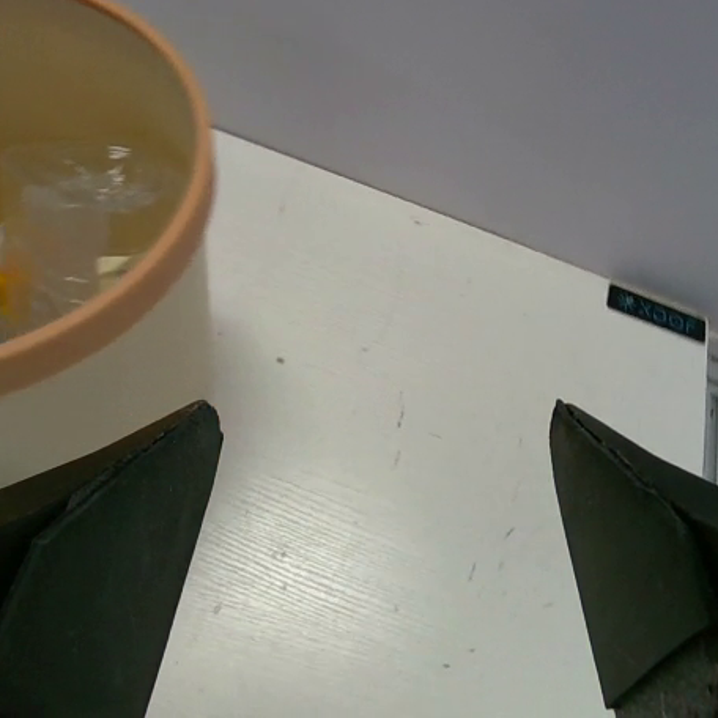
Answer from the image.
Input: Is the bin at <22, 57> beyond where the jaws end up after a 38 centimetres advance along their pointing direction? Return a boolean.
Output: False
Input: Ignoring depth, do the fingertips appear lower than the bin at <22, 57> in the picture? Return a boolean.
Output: True.
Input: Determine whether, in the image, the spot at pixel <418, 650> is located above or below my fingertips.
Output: In the image, the spot at pixel <418, 650> is below the fingertips.
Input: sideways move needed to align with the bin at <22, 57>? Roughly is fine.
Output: Maybe 22 centimetres left.
